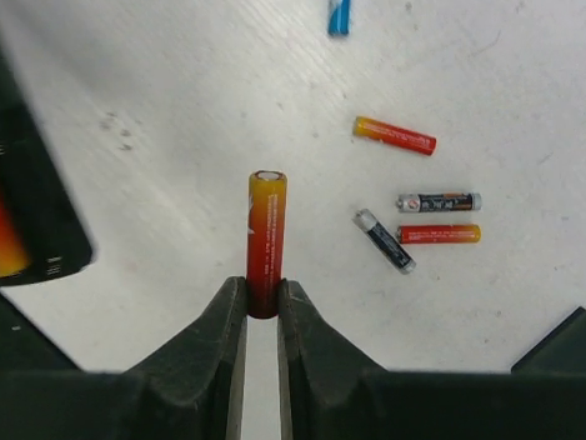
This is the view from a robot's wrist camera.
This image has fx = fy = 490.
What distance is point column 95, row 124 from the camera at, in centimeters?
The camera is 26.1 cm from point column 95, row 124.
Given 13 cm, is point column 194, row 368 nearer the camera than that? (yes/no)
Yes
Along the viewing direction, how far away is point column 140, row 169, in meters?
Estimated at 0.267 m.
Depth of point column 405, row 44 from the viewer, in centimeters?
25.8 cm or so.
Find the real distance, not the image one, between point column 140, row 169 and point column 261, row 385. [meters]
Just about 0.145 m.
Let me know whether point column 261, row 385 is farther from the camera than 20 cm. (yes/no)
Yes
